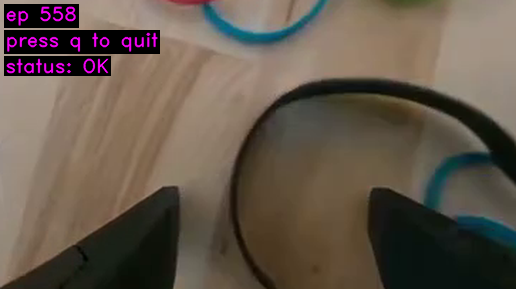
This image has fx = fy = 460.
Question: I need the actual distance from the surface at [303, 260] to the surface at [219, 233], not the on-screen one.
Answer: about 2 cm

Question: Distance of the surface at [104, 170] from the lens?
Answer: about 11 cm

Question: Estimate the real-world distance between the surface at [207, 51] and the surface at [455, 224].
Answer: about 6 cm

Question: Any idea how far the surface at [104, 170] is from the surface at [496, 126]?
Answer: about 9 cm

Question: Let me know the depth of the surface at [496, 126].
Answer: about 11 cm

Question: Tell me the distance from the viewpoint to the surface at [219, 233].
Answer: about 11 cm

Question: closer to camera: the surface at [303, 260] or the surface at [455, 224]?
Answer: the surface at [455, 224]

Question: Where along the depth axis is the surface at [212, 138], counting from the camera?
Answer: about 11 cm

